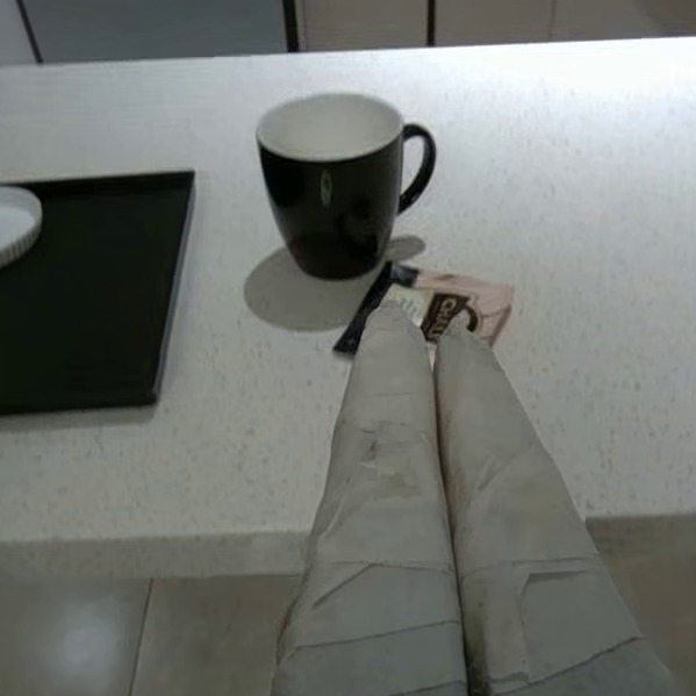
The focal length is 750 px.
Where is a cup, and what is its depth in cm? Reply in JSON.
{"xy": [334, 135], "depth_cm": 46.4}
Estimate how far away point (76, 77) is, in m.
0.67
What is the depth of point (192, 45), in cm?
186.9
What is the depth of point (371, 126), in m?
0.46
